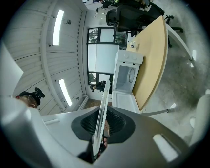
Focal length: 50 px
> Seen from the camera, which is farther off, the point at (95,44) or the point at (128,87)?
the point at (95,44)
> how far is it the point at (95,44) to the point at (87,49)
approximately 1.8 feet
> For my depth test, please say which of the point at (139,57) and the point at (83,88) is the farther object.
the point at (83,88)
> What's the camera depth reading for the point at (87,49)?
approximately 7.8 feet
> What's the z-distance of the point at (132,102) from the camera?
approximately 1.4 feet
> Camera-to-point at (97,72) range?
approximately 9.6 feet
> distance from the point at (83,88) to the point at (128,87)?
approximately 10.5 feet
